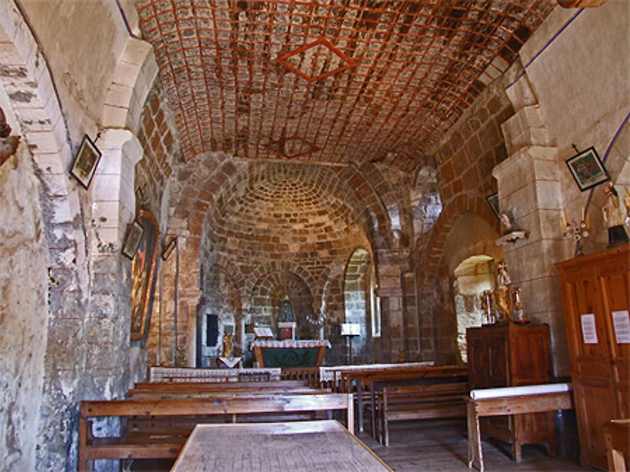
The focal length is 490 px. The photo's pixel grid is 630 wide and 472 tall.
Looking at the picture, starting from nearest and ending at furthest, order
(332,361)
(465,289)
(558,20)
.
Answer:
(558,20) < (465,289) < (332,361)

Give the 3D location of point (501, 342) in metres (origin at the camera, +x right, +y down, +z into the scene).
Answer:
(1.89, 1.08, 5.01)

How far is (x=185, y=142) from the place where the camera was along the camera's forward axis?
8.11 metres

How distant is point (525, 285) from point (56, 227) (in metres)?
4.64

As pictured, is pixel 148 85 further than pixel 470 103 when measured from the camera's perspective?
No

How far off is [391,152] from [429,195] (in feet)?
3.90

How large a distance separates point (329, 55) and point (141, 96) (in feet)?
7.27

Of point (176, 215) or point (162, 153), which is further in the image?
point (176, 215)

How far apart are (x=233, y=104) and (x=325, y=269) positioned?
653 centimetres

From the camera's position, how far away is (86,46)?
13.6 ft

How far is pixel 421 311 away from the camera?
9.10m

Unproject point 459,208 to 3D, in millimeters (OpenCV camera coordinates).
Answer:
(2236, -429, 7630)

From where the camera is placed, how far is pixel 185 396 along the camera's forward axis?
189 inches

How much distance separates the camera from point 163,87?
623 cm

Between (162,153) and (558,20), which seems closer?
(558,20)

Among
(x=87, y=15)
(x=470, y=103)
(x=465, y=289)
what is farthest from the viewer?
(x=465, y=289)

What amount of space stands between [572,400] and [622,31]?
3.29 metres

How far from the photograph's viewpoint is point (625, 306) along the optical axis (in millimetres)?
3877

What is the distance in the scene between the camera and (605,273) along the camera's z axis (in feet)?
13.3

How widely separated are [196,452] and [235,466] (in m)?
0.33

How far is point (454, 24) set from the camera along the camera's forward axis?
527 centimetres

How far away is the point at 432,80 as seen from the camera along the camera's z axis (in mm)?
6411

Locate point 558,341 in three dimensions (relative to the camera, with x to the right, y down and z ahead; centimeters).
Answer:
(244, 106, 494)
